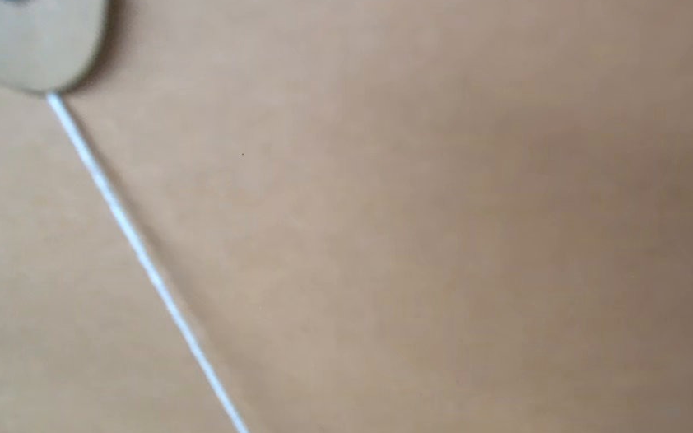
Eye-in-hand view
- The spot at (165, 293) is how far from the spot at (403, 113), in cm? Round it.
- about 4cm
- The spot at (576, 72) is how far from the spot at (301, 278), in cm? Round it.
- about 4cm
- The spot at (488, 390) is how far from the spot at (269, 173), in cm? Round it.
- about 4cm
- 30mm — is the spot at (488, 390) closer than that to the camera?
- no
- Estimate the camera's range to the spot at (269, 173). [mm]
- about 65mm
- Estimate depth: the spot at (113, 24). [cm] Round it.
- about 7cm
